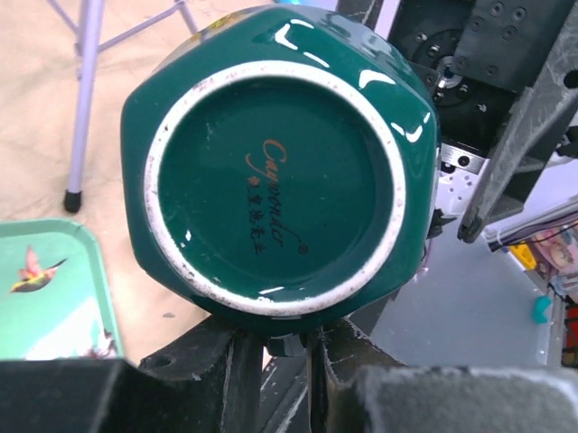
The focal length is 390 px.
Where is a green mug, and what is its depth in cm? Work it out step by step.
Location: (279, 124)
Endpoints: (124, 184), (437, 156)
Span in the image = √((437 - 124)² + (184 - 156)²) = 314 px
Physical span ≈ 6.6 cm
Depth = focal length × physical span / span in the image = 390 × 6.6 / 314 = 8.2 cm
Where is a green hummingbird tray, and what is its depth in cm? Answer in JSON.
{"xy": [13, 298], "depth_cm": 39.5}
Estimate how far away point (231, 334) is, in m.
0.089
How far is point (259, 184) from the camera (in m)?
0.082
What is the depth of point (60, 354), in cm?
39.8
